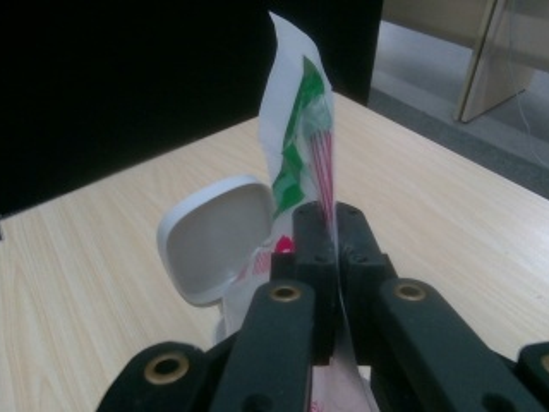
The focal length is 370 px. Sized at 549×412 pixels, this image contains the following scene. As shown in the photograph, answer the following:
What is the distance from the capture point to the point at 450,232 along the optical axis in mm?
401

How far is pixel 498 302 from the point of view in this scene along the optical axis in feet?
1.10

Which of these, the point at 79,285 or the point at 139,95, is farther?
the point at 139,95

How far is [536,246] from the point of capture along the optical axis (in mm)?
378

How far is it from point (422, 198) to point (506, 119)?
5.152ft

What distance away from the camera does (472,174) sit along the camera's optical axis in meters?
0.47

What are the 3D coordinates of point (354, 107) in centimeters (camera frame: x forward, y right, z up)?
(61.1, 13.2, 16.3)

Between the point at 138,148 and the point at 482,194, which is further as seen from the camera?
the point at 138,148

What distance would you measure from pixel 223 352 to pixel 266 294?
0.50 inches

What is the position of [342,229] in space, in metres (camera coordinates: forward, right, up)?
(0.094, 0.017, -0.006)

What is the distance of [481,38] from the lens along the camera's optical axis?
4.667ft

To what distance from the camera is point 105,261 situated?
40.7 centimetres

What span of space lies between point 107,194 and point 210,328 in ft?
0.83

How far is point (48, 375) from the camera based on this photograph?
32.0 cm

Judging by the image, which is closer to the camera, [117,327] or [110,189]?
[117,327]

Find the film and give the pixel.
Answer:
(311, 136)

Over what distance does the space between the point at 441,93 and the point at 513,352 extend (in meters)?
1.85

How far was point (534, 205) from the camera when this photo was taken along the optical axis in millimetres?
422
